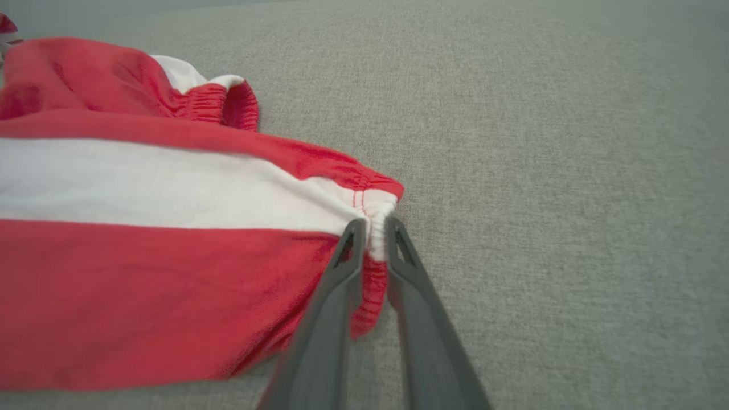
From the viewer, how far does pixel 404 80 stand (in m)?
0.185

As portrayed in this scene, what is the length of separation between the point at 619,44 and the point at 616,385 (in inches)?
9.35

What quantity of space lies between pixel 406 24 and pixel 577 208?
0.196 metres

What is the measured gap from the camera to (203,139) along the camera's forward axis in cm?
10.4

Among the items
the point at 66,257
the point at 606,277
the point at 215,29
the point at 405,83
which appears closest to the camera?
the point at 66,257

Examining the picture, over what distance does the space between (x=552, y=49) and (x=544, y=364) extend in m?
0.209

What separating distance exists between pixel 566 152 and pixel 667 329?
8.7cm

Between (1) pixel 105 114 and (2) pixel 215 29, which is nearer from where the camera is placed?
(1) pixel 105 114

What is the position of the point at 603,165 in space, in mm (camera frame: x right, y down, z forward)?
(122, -20, 140)

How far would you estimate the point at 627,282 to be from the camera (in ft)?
0.359

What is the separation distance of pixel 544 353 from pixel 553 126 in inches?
4.72

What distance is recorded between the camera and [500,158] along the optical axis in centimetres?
14.5

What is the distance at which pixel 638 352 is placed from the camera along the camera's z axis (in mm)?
97

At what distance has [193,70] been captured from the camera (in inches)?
6.37

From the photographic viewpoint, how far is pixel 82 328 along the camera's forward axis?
3.40 inches

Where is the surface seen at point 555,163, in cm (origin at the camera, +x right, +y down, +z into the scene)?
(9.7, -2.1, 14.2)

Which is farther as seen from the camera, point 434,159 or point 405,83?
point 405,83

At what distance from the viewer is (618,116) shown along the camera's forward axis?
0.158 metres

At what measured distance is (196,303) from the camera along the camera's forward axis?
88mm

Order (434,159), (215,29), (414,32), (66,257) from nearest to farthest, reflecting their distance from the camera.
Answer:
(66,257) < (434,159) < (414,32) < (215,29)

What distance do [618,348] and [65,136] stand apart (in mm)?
214

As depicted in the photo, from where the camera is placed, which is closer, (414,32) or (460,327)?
(460,327)

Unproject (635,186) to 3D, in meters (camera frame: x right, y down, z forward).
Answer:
(0.131, -0.009, 0.132)
